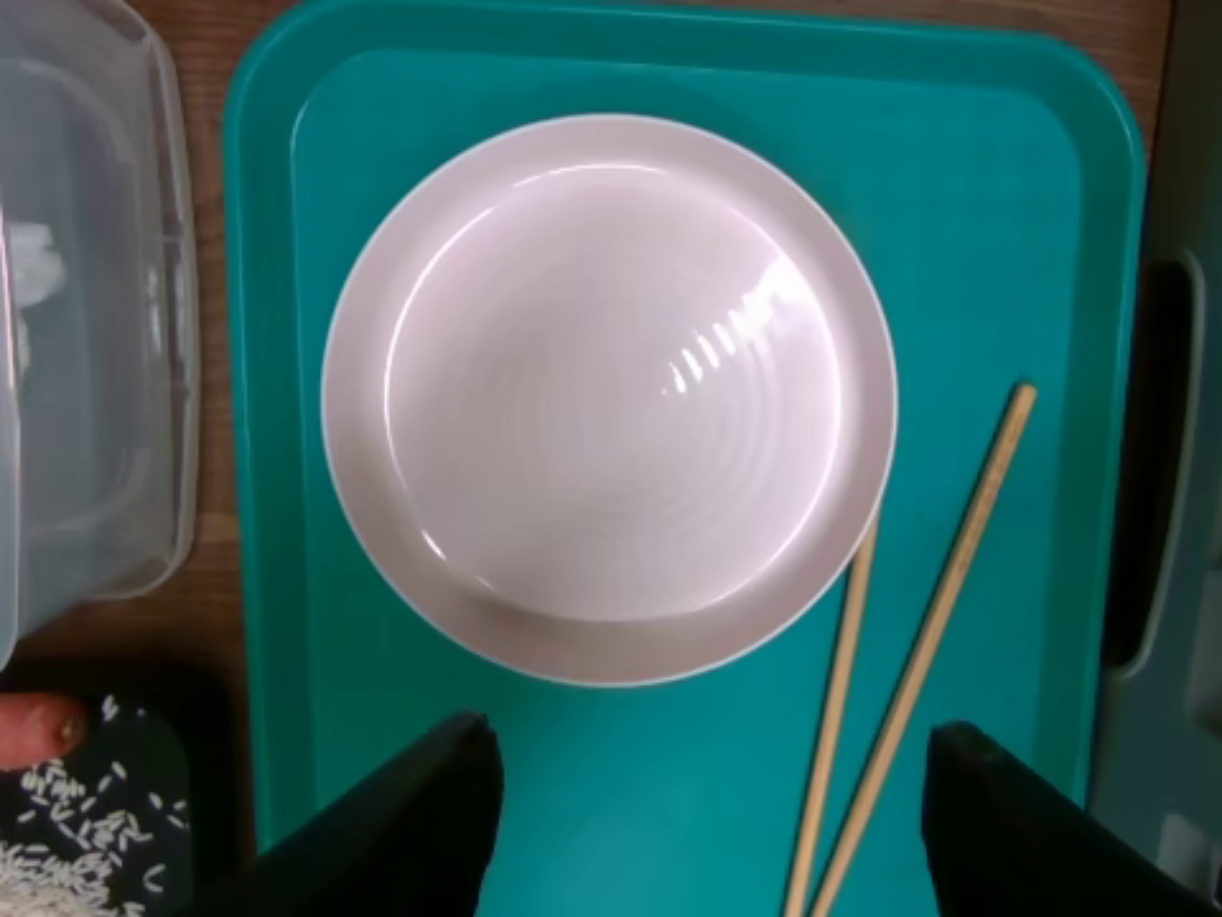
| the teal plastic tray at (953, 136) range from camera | 29cm |
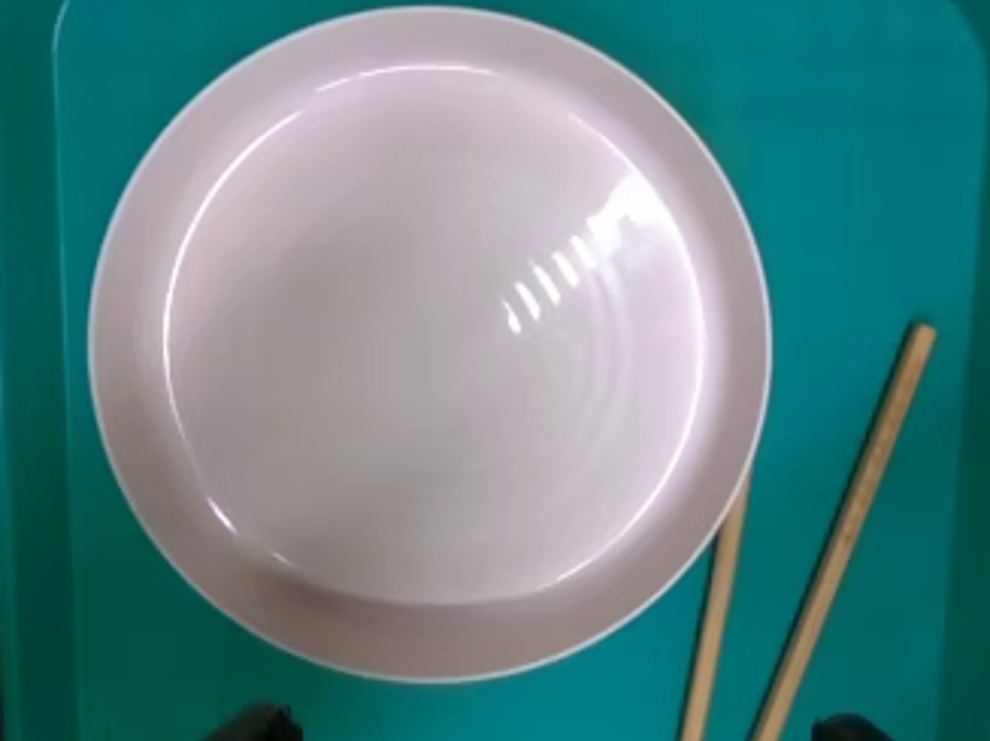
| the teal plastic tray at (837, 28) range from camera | 29cm |
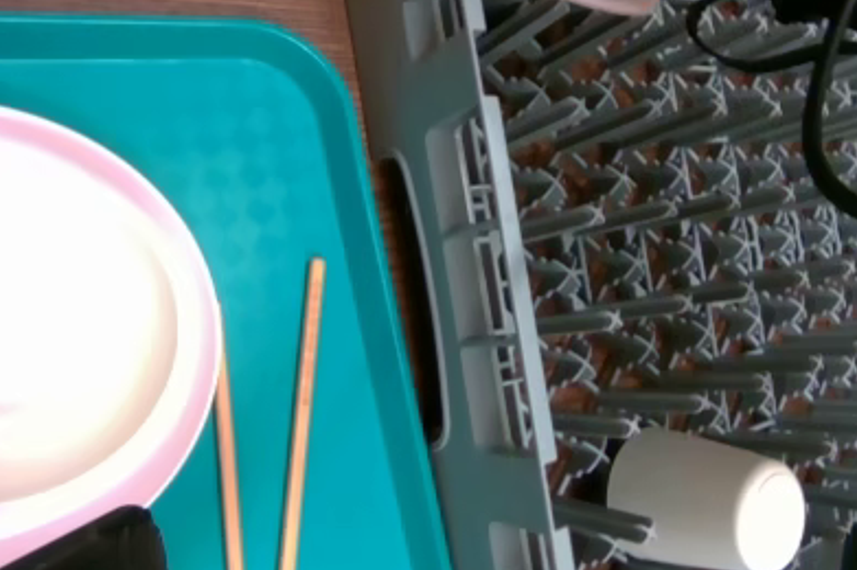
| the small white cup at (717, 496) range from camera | 35cm |
